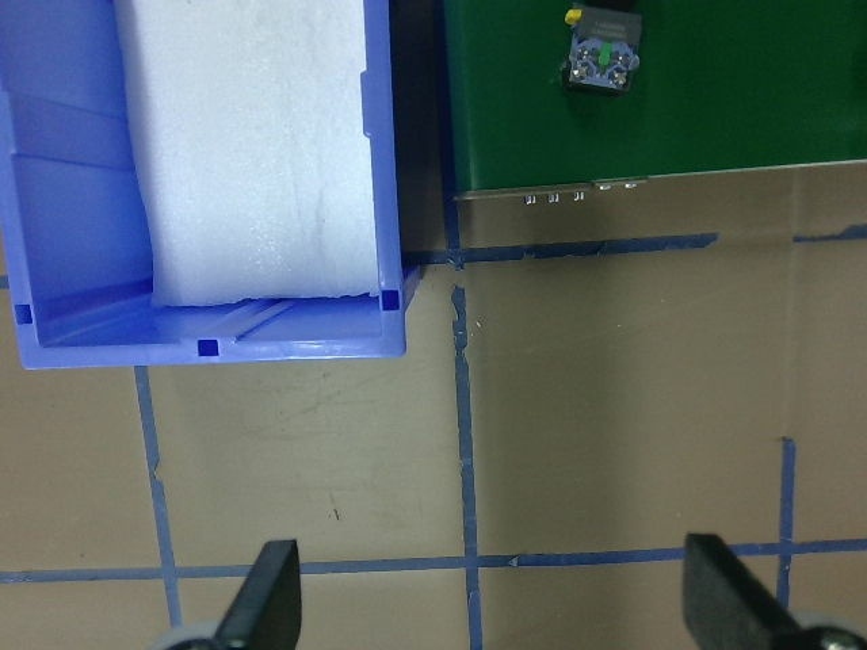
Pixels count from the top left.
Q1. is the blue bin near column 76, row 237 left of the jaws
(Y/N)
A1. Y

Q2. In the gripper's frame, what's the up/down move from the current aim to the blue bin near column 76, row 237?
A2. Up by 8.6 centimeters

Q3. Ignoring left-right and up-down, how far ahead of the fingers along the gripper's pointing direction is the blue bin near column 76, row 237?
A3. 20.6 centimeters

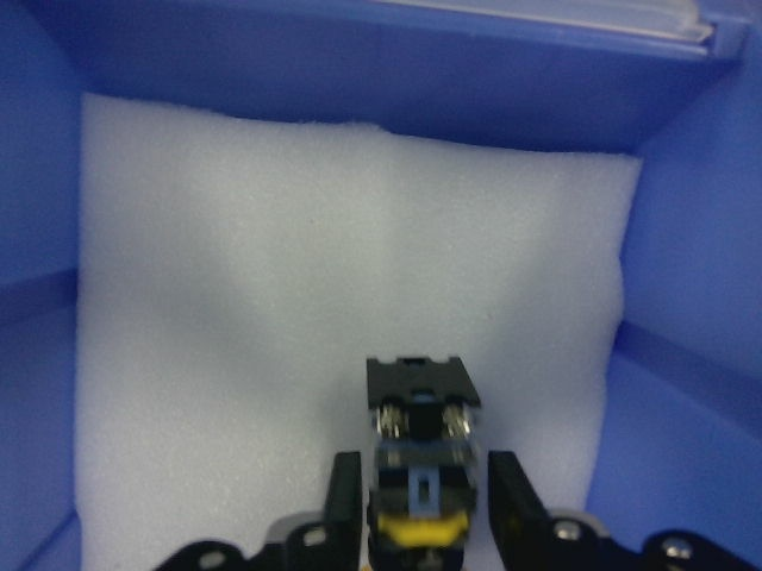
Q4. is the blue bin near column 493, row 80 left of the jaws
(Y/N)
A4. N

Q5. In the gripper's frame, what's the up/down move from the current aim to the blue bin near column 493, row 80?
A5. Up by 11.8 centimeters

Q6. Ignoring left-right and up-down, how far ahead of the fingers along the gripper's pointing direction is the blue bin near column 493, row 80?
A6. 2.1 centimeters

